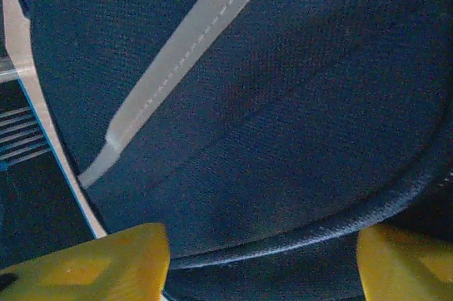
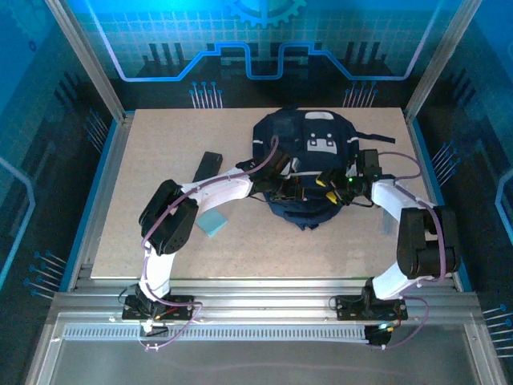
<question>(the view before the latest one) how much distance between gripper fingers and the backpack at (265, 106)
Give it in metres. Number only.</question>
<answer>0.038</answer>
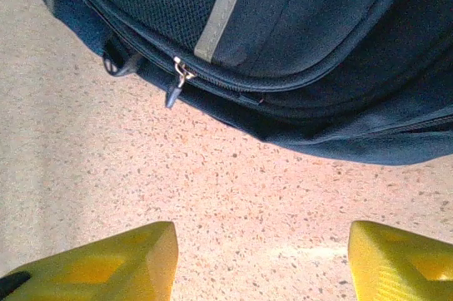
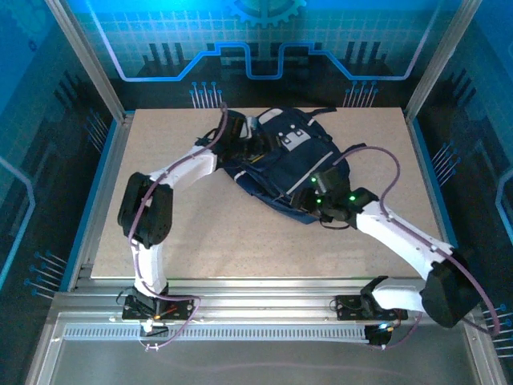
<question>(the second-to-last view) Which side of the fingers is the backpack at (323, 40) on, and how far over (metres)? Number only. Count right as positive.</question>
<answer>+0.024</answer>
